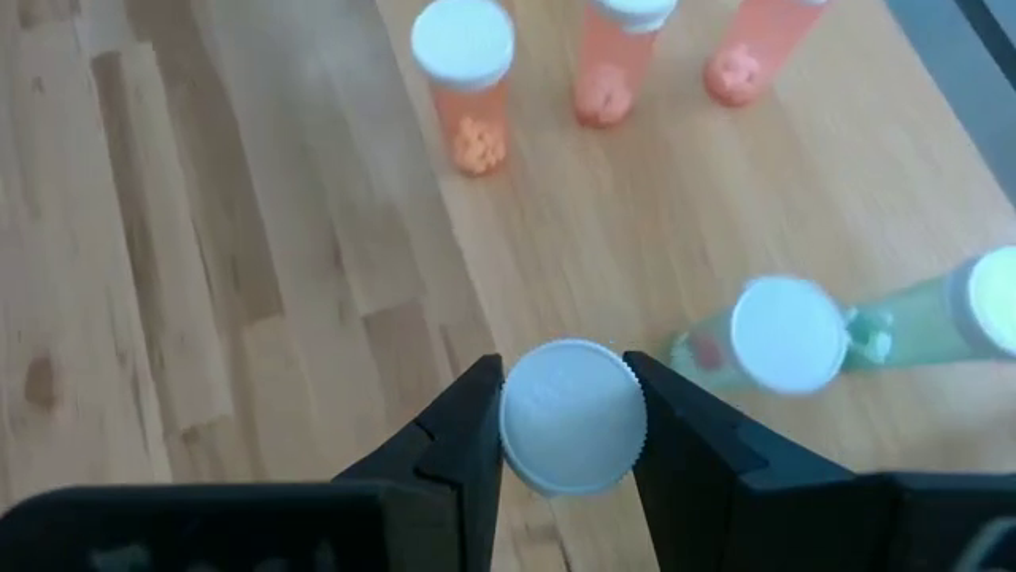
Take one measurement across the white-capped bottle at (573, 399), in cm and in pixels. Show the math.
Actual size ~ 2.6 cm
Edge pixels: (573, 339), (573, 494)
Apparent size = 494 - 339 = 155 px
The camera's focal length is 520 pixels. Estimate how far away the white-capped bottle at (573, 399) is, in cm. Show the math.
Distance from the camera = focal length * actual size / apparent size = 520 * 2.6 / 155 = 8.7 cm
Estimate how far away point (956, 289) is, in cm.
12.1
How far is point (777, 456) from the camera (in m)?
0.06
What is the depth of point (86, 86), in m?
0.36
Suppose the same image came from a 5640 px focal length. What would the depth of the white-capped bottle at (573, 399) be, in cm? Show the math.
Distance from the camera = focal length * actual size / apparent size = 5640 * 2.6 / 155 = 94.6 cm
